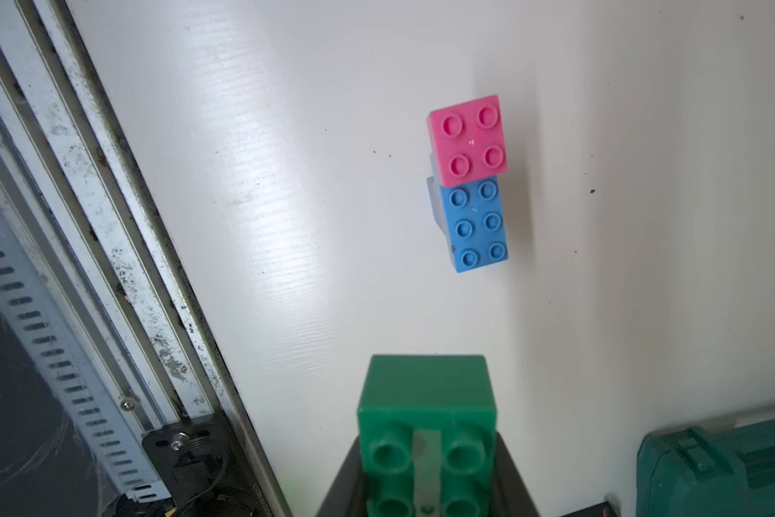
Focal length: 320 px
Prompt: Assuming identical actual sizes, which would cover fewer pixels: the pink brick at (x=469, y=138) or the green brick at (x=428, y=438)?
Response: the pink brick

Prompt: If this were one lens of a stereo pair, which would show the smaller disparity between left and right images: the light-blue brick at (x=479, y=226) or the green brick at (x=428, y=438)?
Response: the light-blue brick

Prompt: If this image loads line by line from the top down, which of the light-blue brick at (x=479, y=226) or the green brick at (x=428, y=438) appears on screen first?
Response: the light-blue brick

